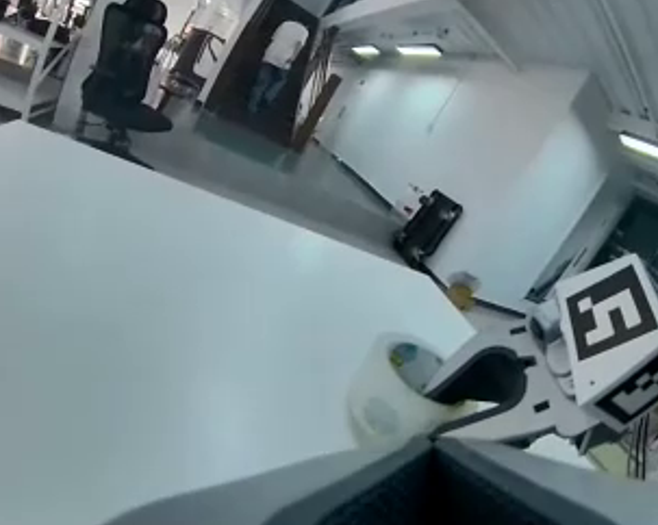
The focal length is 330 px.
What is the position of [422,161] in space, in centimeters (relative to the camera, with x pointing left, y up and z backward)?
(-116.6, 134.5, -408.4)

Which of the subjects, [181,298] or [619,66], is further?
[619,66]

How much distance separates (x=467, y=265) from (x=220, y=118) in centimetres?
358.4

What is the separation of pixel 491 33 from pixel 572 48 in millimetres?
888

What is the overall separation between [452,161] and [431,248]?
3.648ft

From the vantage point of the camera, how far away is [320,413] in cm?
26.8

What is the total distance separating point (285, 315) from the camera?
0.37 m

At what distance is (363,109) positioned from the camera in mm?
5772

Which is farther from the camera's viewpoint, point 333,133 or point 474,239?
point 333,133

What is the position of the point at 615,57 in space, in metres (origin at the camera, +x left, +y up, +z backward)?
(-2.297, 1.878, -1.845)

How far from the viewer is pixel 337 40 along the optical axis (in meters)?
5.74

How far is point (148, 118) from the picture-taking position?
6.957 feet

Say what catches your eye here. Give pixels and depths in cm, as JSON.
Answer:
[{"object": "roll", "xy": [389, 387], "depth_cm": 24.3}]

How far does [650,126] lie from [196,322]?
402.4cm

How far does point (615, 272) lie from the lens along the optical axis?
0.476 ft

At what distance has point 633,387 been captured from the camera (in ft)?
0.38

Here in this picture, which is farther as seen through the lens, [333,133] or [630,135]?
[333,133]

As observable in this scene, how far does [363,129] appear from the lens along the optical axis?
5.56 meters
